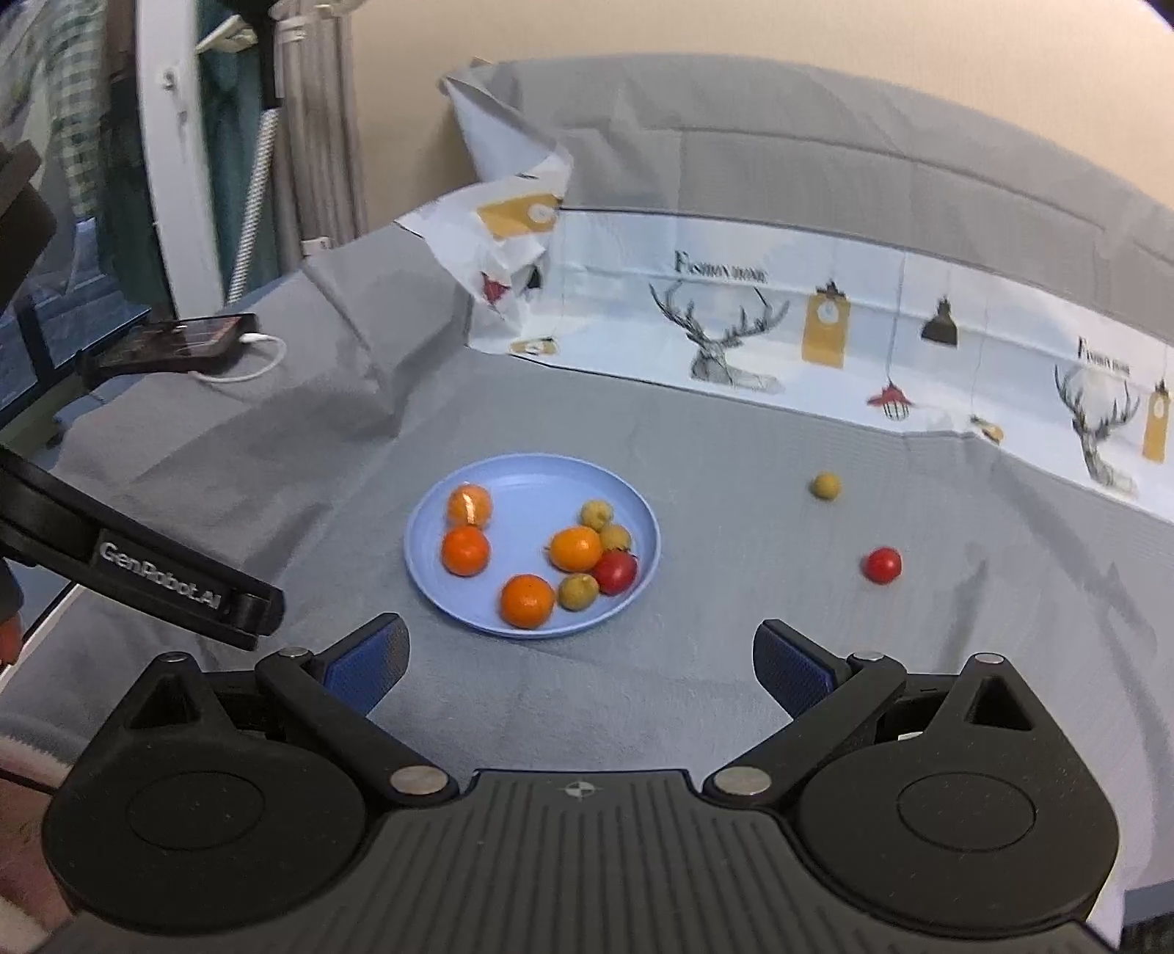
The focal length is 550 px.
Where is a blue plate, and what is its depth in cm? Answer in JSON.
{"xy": [529, 472], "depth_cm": 48.9}
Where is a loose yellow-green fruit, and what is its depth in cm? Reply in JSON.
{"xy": [825, 486], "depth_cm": 48.8}
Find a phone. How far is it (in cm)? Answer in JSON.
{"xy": [179, 342], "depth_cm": 36.1}
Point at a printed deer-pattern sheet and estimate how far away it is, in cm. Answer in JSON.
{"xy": [806, 323], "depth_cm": 68.1}
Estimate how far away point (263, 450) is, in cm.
38.6
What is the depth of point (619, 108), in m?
0.62
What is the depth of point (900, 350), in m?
0.64
